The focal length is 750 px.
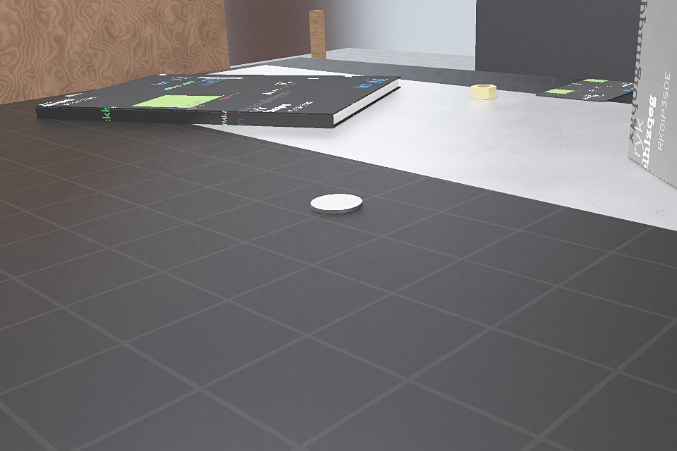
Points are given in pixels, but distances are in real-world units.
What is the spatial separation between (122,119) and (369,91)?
0.178 m

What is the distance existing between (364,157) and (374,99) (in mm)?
166

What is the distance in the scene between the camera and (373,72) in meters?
0.708

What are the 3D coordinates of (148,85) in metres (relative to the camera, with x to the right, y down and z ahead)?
(-0.158, -0.117, 0.626)

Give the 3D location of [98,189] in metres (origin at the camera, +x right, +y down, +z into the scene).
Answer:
(-0.118, -0.018, 0.369)

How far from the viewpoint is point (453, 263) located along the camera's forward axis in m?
0.260

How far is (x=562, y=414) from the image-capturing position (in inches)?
6.81

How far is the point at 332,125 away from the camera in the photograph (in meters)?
0.477

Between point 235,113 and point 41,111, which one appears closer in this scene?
point 235,113

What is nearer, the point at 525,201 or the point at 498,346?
the point at 498,346

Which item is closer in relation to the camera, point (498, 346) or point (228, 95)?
point (498, 346)

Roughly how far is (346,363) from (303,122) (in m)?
0.303

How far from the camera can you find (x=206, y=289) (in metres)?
0.248

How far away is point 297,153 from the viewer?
16.58 inches

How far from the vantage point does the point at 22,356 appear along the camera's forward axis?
210mm

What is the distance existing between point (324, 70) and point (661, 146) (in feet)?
1.449

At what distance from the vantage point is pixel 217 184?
0.367m
